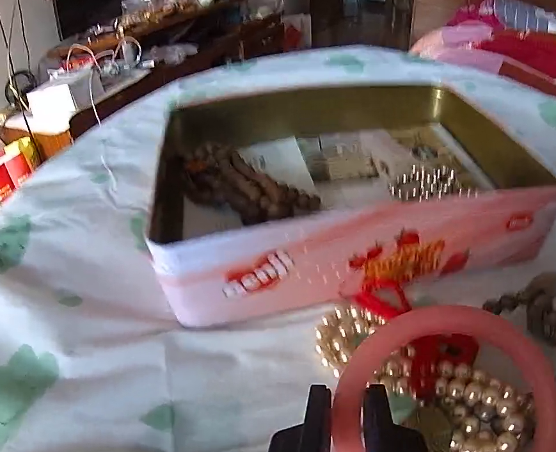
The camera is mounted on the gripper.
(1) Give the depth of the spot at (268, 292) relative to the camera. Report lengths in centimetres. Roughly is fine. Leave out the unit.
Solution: 16
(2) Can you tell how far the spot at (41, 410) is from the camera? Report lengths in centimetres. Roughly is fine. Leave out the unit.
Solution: 12
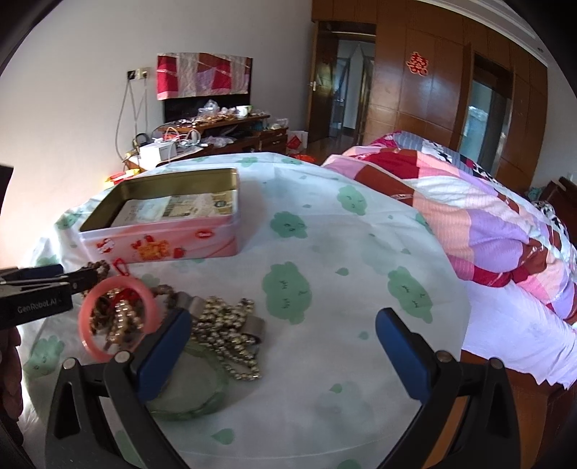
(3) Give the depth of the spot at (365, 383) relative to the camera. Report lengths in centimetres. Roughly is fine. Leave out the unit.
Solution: 12
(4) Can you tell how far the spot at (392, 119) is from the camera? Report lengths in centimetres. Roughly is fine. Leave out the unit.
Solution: 226
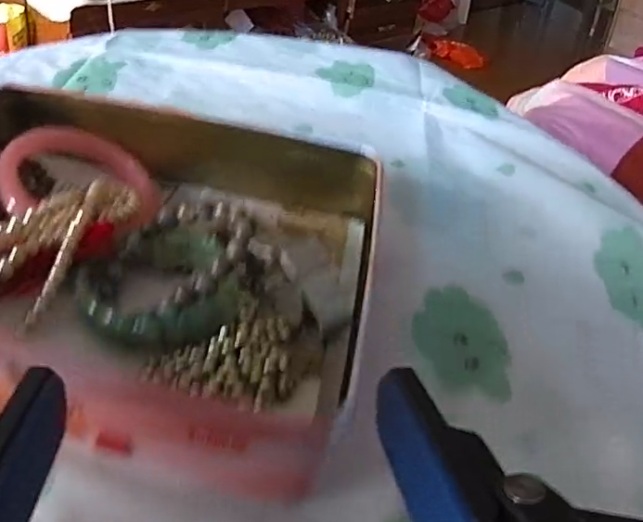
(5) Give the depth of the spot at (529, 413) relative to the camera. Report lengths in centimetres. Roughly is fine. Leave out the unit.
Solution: 21
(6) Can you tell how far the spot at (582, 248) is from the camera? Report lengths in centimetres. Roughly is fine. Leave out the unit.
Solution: 29
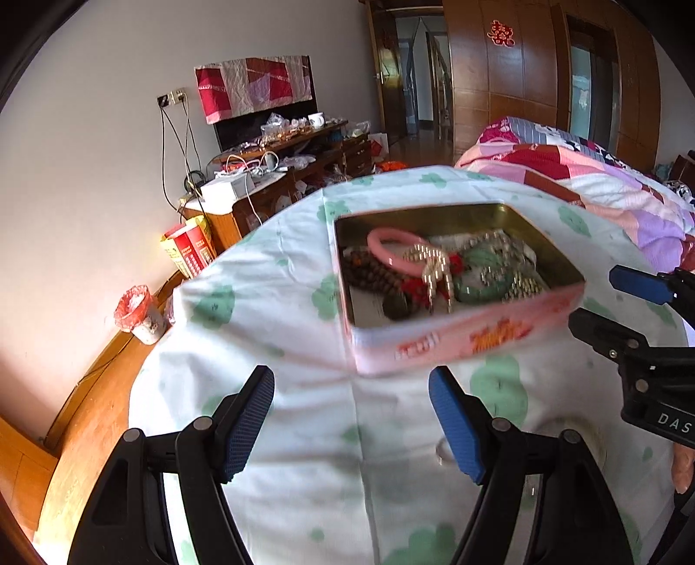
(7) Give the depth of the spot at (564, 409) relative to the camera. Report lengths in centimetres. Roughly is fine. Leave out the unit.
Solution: 13
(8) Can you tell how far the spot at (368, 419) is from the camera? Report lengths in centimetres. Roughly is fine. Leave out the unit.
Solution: 15
